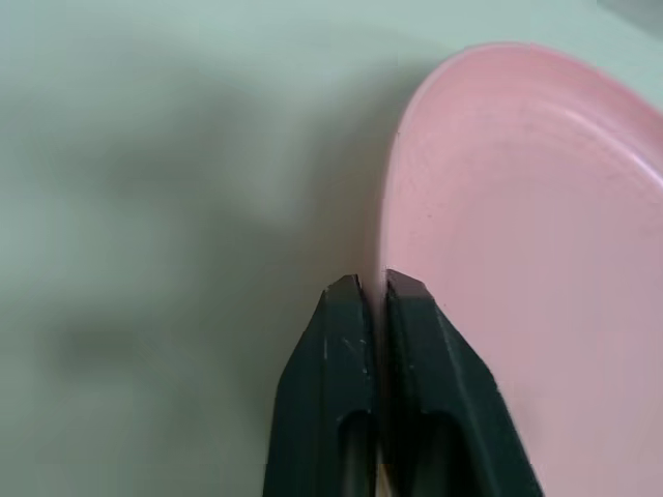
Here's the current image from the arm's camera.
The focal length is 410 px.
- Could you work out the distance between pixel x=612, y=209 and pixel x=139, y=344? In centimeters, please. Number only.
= 19.6
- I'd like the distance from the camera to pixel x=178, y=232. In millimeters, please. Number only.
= 119
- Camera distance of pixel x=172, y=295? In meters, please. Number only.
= 0.111
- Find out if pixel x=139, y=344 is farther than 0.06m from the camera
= Yes
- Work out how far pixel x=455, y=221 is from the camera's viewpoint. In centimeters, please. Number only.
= 13.5
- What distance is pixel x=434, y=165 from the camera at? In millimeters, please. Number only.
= 140
